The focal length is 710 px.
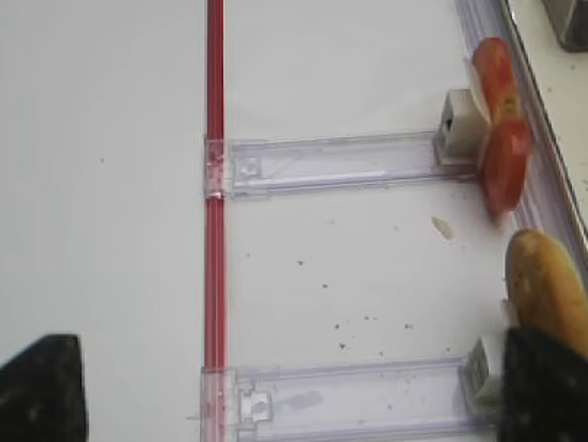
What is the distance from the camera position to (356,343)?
348 millimetres

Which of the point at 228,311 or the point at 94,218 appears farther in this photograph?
the point at 94,218

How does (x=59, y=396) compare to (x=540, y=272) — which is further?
(x=540, y=272)

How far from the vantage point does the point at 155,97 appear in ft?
1.44

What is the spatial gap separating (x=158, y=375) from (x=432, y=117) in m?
0.21

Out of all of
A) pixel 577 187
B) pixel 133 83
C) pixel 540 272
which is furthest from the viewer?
pixel 133 83

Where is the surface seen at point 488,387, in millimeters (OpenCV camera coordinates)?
(30, 26, 111)

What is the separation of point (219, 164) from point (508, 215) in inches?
6.40

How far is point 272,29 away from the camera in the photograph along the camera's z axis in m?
0.47

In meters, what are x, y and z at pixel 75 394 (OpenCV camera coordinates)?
(-0.032, 0.025, 0.104)

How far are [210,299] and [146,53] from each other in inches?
7.29

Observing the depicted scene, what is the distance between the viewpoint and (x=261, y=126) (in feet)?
1.39

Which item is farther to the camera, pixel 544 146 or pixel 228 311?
pixel 544 146

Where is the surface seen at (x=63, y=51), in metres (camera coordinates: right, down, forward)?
(-0.150, -0.110, 0.465)

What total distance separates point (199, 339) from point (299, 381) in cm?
5.4

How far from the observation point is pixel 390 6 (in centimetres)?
47.6

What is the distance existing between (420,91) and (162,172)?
0.16 meters

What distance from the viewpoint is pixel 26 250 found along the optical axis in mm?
384

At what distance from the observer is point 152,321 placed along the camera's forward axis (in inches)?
14.11

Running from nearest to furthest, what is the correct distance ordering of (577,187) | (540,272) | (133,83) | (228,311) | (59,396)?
(59,396) → (540,272) → (228,311) → (577,187) → (133,83)

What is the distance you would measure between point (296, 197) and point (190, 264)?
70 millimetres

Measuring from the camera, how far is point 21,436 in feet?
0.29

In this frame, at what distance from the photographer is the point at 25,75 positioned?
45.4cm
